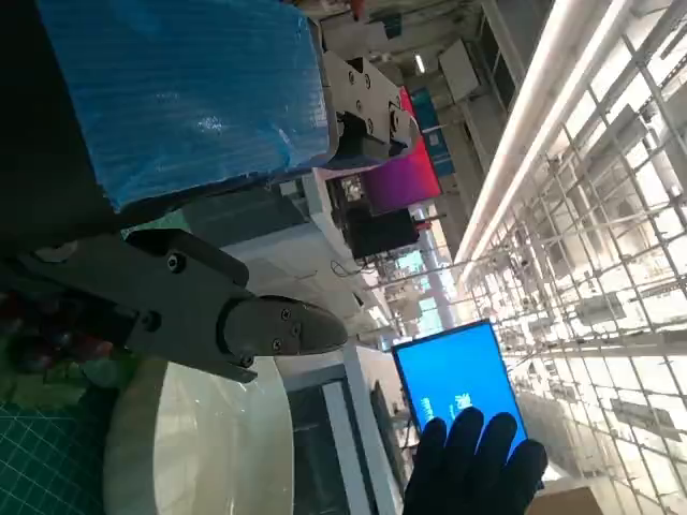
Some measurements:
Tell me how far into the scene the surface at (551, 428) sits, measured from the camera. 5.37 m
Which is closer to where the photo was taken from, the surface at (165, 416) or the surface at (346, 452)? The surface at (165, 416)
What's the depth of the surface at (237, 204) in this frame? 2.02 m
Is it the case that the surface at (465, 74) lies farther from the camera than the surface at (415, 368)? Return a boolean. True
